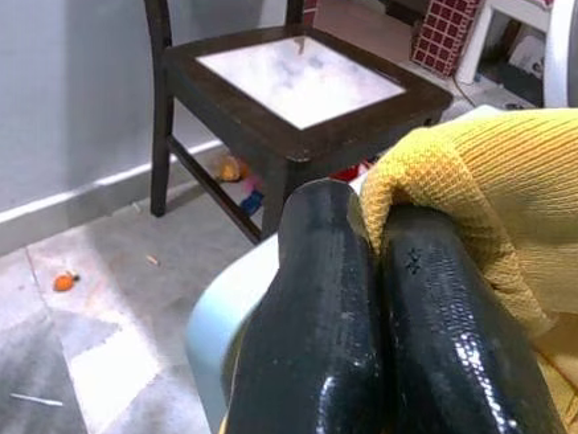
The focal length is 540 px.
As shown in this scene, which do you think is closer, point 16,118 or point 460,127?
point 460,127

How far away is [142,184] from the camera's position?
4.043 feet

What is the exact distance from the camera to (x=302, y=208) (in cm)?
8.3

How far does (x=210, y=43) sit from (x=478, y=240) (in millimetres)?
983

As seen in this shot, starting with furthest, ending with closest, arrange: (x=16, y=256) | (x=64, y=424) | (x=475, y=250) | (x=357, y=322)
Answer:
(x=16, y=256)
(x=64, y=424)
(x=475, y=250)
(x=357, y=322)

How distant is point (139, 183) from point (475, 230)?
3.946 feet

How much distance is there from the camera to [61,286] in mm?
1067

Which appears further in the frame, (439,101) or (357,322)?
(439,101)

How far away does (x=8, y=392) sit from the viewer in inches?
36.11

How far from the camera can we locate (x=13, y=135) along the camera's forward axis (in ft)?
3.243

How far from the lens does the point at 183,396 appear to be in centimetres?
94.6

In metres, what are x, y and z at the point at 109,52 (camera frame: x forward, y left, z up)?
(1.013, 0.337, 0.310)

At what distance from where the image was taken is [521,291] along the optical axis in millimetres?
93

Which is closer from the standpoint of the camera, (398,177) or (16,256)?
(398,177)

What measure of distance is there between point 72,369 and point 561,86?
873 millimetres

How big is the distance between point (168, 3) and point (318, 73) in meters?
0.324

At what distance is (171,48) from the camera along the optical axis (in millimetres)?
947

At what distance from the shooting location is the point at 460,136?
79 mm

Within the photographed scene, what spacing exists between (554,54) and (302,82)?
1.601ft

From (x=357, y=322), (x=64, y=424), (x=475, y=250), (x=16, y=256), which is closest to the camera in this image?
(x=357, y=322)

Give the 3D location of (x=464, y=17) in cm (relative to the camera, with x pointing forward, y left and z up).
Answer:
(182.8, -62.5, 70.9)

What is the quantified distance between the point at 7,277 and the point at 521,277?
1.145 metres

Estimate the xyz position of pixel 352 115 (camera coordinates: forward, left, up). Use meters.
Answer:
(0.865, -0.103, 0.166)
